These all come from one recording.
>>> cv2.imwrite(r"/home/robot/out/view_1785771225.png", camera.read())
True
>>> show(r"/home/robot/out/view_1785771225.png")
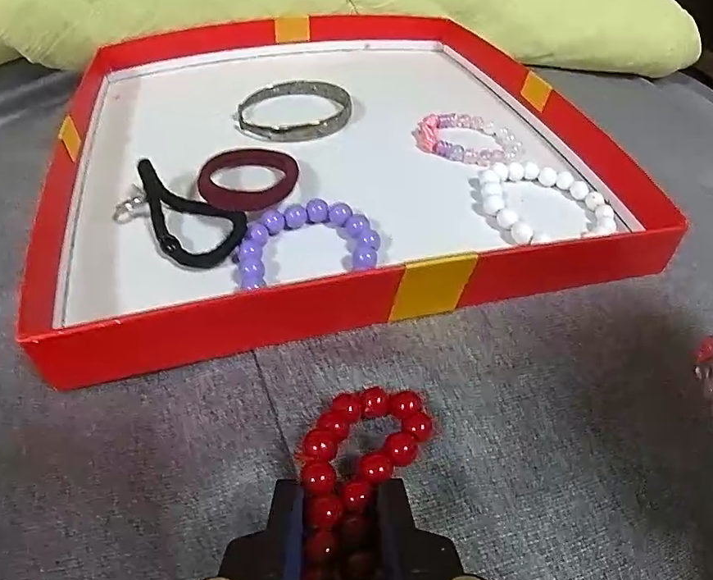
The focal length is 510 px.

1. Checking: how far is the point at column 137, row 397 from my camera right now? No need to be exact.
150 millimeters
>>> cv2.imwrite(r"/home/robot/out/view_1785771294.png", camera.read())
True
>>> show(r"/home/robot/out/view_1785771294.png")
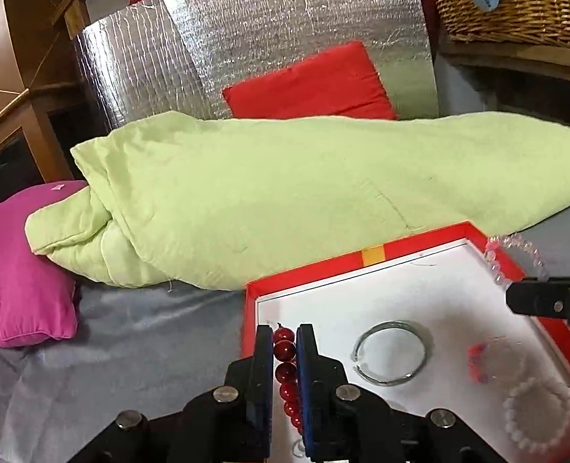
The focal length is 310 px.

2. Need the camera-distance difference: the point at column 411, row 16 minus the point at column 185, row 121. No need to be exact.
234 millimeters
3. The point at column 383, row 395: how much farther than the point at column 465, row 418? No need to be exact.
40 millimeters
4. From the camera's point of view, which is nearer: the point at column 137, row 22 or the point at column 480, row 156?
the point at column 480, row 156
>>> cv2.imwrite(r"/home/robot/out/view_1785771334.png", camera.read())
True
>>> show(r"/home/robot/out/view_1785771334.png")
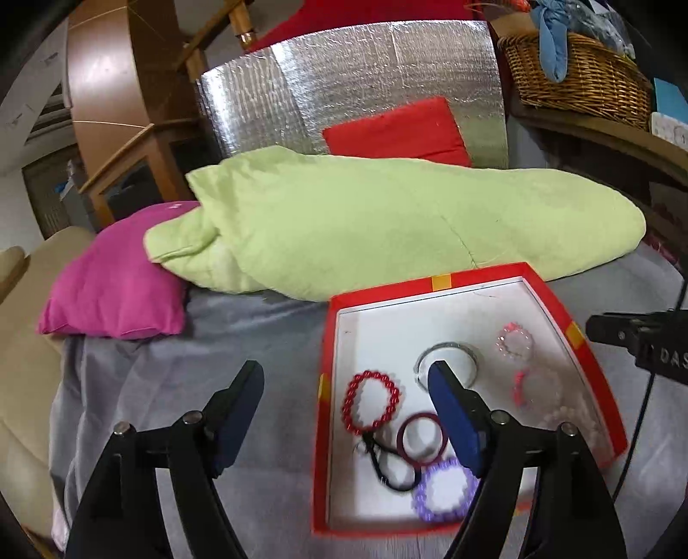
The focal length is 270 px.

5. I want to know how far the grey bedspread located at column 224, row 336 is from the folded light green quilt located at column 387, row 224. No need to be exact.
304 millimeters
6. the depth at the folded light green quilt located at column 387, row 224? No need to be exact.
284 millimeters
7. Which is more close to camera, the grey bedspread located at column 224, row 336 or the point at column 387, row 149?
the grey bedspread located at column 224, row 336
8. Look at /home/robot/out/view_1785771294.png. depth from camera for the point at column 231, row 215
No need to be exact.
300 millimeters
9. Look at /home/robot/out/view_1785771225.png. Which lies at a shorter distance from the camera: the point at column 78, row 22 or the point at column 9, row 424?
the point at column 9, row 424
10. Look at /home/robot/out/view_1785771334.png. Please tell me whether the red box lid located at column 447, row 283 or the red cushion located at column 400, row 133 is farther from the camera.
the red cushion
